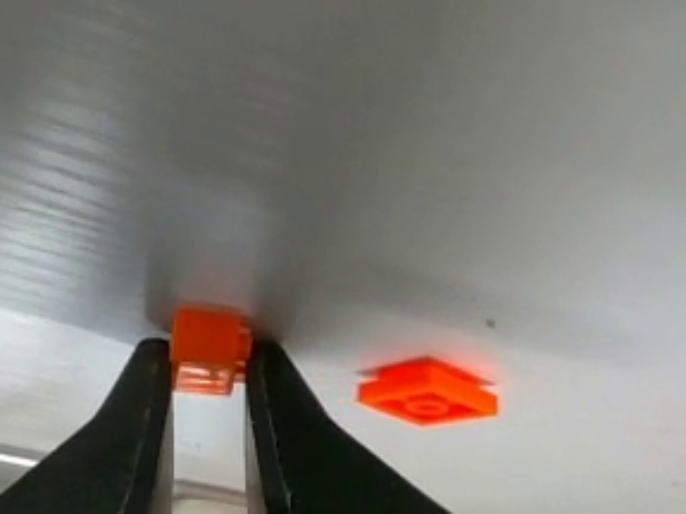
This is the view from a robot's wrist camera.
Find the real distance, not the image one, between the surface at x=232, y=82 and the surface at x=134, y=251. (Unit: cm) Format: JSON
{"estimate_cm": 4.1}
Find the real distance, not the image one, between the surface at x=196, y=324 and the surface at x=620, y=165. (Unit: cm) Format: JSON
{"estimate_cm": 6.6}
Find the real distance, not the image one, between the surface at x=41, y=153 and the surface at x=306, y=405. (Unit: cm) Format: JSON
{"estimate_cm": 4.3}
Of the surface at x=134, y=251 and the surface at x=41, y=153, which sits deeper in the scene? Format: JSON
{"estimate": "surface at x=134, y=251"}
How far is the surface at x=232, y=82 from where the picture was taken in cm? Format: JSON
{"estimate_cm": 8.1}
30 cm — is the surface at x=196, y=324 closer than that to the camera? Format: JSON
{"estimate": true}
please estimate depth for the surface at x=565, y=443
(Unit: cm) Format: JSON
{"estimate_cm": 18.2}
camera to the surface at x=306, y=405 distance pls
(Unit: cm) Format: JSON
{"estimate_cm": 11.2}
